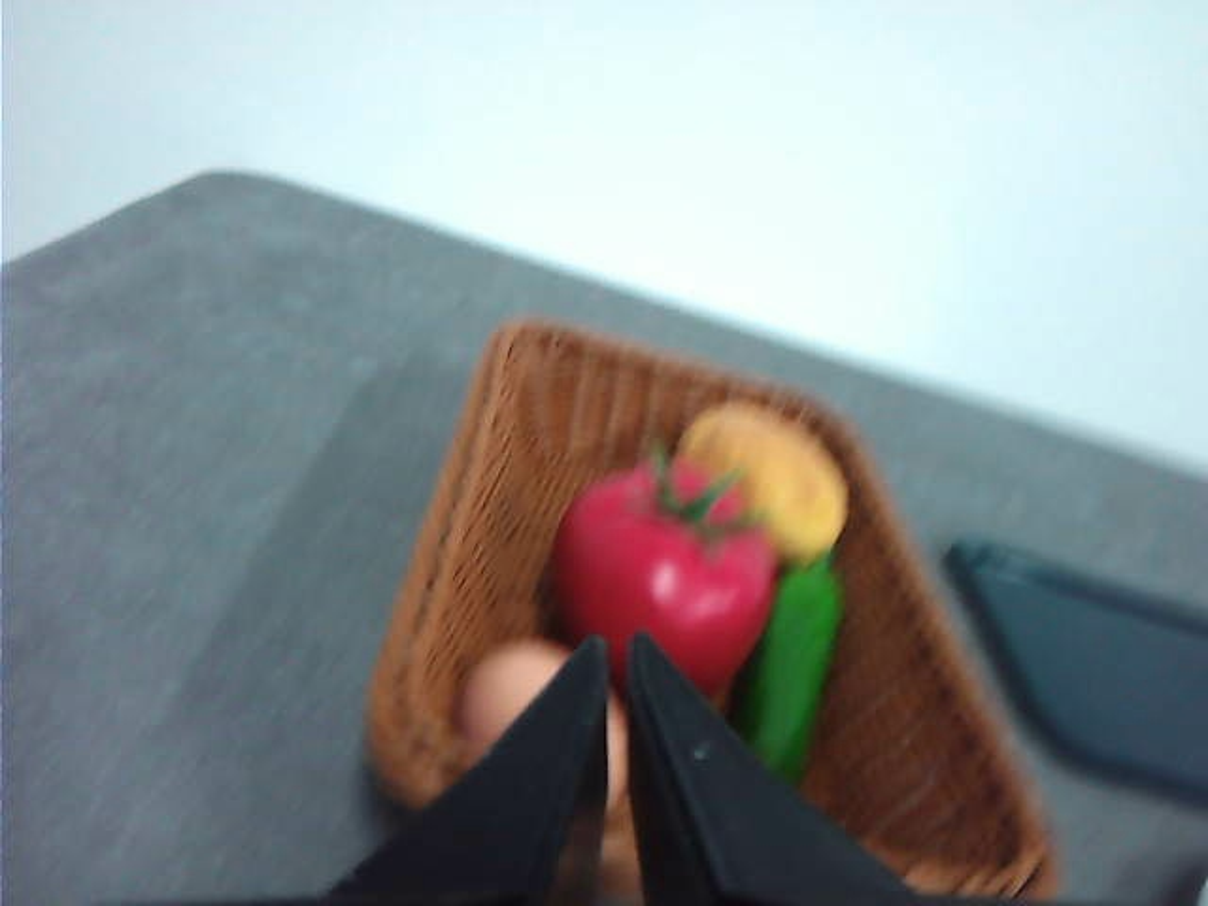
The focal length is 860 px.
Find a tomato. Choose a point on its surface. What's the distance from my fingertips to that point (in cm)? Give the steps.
Where the fingertips would meet: pixel (625, 660), depth: about 12.3 cm
Tomato: pixel (661, 565), depth: about 28.3 cm
Ahead = object depth - fingertip depth = 28.3 - 12.3 = 16.0 cm
Right of the fingertips: about 1.3 cm
Down from the fingertips: about 0.7 cm
Straight-line distance = sqrt(ahead^2 + right^2 + down^2) = sqrt(16.0^2 + 1.3^2 + 0.7^2) = 16.1 cm
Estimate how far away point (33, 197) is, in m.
0.710
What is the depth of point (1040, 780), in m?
0.366
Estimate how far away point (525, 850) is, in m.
0.073
